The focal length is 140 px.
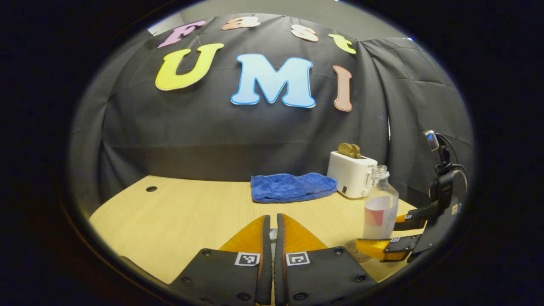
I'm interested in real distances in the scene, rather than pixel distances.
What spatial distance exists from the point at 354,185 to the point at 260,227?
17.04 inches

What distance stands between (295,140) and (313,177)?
20.3 cm

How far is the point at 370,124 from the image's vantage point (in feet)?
2.073

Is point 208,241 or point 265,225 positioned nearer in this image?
point 265,225

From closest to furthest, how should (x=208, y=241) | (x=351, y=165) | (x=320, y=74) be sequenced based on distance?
(x=208, y=241) → (x=351, y=165) → (x=320, y=74)

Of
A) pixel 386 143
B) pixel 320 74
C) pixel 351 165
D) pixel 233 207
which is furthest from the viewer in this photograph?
pixel 386 143

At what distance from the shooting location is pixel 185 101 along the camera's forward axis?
1.465ft

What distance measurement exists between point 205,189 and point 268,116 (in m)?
0.418

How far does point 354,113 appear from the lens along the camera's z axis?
62.7cm

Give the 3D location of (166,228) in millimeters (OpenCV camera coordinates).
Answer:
(-260, 195, 220)

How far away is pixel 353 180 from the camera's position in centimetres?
41.3

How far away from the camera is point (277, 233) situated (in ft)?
0.330

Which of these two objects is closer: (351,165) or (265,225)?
(265,225)

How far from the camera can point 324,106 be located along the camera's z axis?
0.570m

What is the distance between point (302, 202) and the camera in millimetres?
429

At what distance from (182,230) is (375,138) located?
987 millimetres

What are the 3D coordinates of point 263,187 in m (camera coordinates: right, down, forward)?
(-0.027, 0.117, 0.486)

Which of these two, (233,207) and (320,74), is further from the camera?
(320,74)

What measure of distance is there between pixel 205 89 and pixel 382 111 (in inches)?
38.53

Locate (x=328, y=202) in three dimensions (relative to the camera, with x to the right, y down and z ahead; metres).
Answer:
(0.200, 0.173, 0.419)

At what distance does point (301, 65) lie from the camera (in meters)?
0.496

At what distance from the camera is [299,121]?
22.12 inches

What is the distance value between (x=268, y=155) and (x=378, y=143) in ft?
2.199
